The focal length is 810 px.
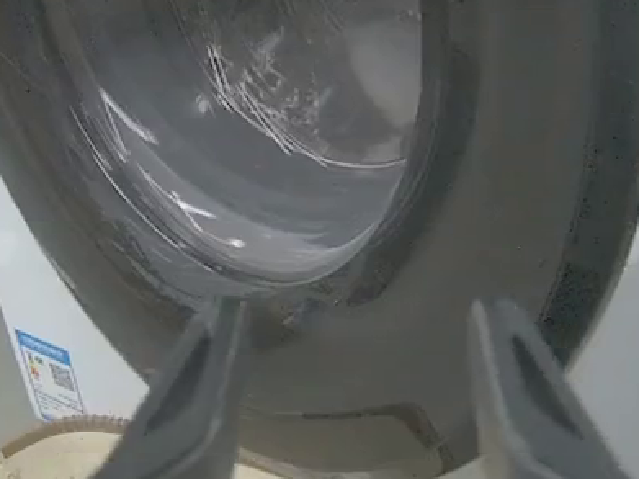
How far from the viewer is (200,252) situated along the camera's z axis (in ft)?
1.605

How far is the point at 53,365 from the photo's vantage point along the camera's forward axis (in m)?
0.721

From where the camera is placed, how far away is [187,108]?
0.538 meters

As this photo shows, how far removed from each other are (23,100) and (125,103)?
66 millimetres

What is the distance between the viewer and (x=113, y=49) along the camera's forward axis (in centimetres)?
52.6

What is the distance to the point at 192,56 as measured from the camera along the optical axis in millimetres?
532

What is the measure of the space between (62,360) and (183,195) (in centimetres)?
26.8

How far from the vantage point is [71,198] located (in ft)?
1.770

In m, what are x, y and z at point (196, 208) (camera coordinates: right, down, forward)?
(-0.079, -0.020, 0.518)

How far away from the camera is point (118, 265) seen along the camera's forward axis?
1.681 ft

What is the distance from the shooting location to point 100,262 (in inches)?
20.65

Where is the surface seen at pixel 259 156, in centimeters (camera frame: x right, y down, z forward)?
(-3.9, -5.4, 52.4)

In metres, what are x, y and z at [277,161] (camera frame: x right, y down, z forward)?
(-0.027, -0.050, 0.517)

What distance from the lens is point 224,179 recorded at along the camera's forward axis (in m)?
0.528
